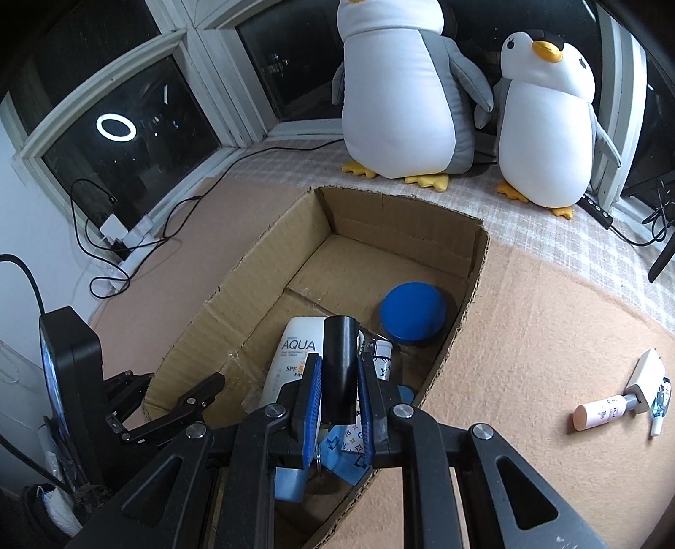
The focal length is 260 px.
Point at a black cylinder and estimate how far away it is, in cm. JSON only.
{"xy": [339, 372], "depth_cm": 11.4}
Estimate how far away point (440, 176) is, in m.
0.289
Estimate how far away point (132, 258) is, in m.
0.377
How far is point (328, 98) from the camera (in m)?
0.414
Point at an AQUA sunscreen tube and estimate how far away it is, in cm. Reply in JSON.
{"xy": [295, 359], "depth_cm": 18.3}
